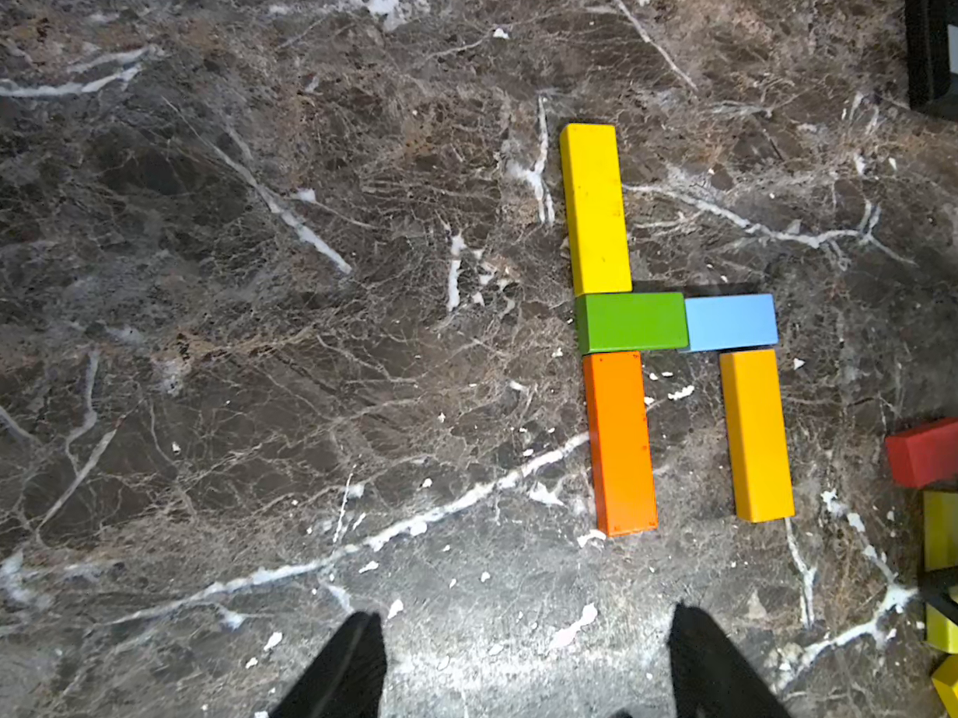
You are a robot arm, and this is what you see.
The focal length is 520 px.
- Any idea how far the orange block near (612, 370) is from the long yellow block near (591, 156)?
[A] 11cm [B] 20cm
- A
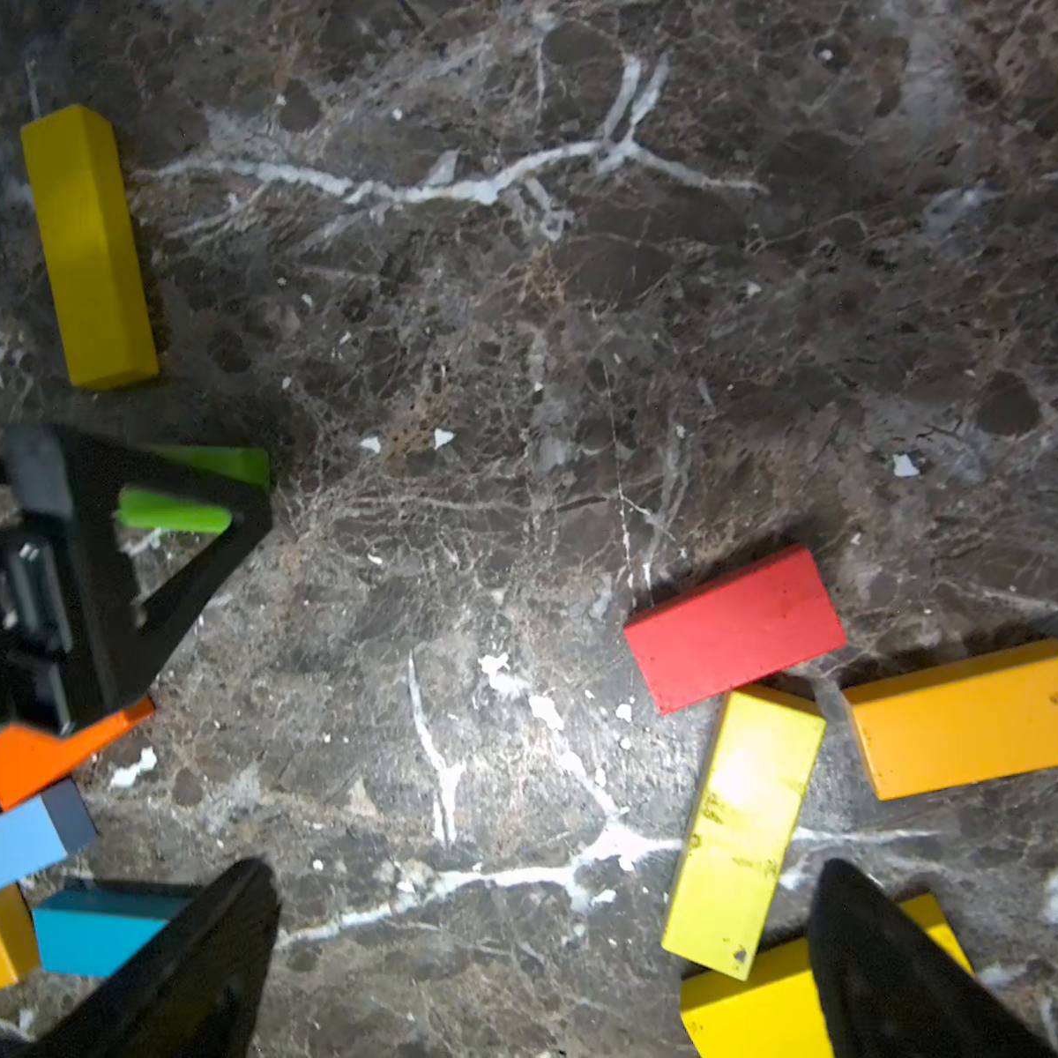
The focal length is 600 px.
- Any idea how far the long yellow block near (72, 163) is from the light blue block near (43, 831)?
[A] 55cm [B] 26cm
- B
